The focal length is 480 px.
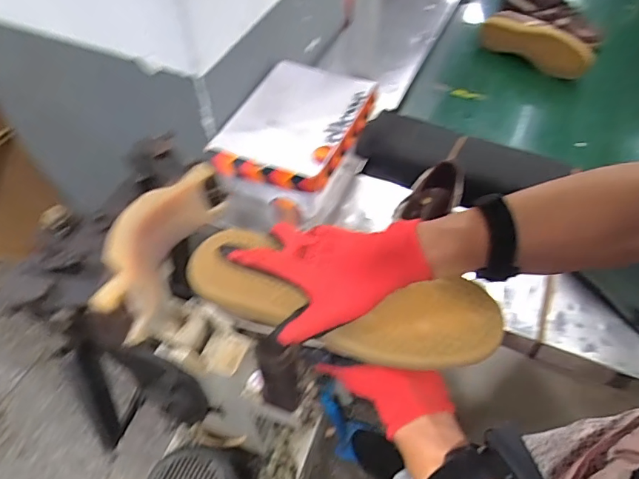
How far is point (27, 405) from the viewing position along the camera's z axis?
58.09 inches

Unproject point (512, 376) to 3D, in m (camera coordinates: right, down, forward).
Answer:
(0.396, 0.281, 0.966)

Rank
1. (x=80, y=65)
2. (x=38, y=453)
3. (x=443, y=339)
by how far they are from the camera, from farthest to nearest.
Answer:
(x=38, y=453) → (x=80, y=65) → (x=443, y=339)

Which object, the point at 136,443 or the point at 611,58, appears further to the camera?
the point at 136,443

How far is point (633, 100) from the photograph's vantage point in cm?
124.3

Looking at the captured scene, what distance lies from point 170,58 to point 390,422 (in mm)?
687

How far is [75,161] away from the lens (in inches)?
42.49

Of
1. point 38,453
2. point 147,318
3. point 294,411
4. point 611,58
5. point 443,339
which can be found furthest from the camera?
point 38,453

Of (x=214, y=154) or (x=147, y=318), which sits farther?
(x=214, y=154)

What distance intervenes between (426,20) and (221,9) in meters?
0.543

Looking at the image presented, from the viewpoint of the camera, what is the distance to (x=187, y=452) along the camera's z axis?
895 millimetres

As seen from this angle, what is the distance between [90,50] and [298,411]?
714mm

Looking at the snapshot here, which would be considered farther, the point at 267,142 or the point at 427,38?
the point at 427,38

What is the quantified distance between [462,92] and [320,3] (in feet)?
1.346

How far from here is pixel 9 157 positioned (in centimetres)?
127.8

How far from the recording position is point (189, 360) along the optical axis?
68.5cm

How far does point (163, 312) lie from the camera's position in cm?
70.3

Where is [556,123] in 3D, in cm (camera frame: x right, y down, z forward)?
(60.5, -29.6, 121.5)

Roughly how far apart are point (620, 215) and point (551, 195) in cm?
5.0

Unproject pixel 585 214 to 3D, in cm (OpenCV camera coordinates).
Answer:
(20.4, -1.9, 36.3)

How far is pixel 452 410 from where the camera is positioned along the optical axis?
44.6 centimetres

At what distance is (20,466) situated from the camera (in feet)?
4.390

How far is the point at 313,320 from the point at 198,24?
966 mm
